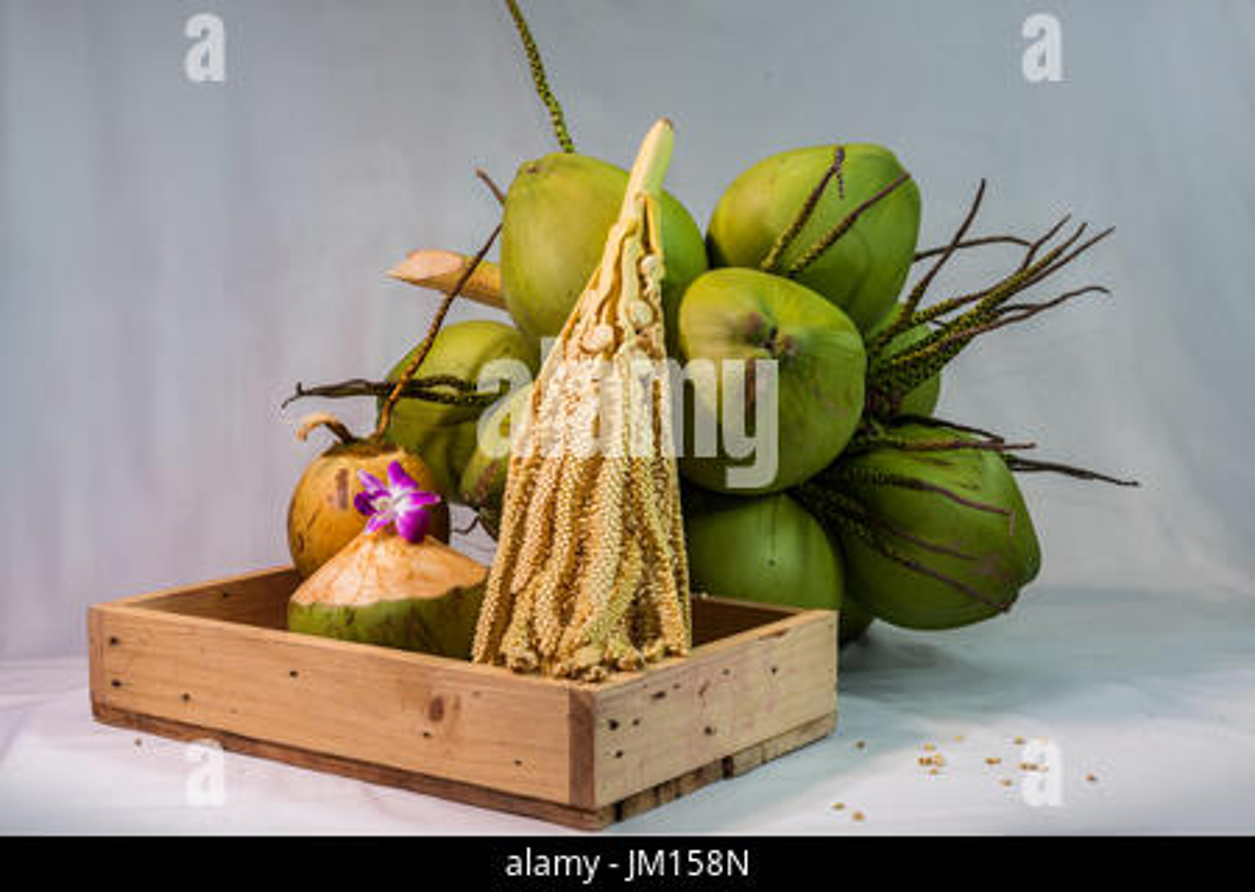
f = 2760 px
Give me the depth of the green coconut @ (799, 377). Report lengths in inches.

About 75.4 inches.

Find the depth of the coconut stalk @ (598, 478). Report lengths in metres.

About 1.769 metres.

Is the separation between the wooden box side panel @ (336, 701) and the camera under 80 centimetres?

Nope.

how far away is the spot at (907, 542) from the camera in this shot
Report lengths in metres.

About 2.019 metres.

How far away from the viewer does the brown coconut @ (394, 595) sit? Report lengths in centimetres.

About 183.8 centimetres.

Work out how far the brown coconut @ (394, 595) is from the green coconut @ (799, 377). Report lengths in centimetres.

About 32.1 centimetres.

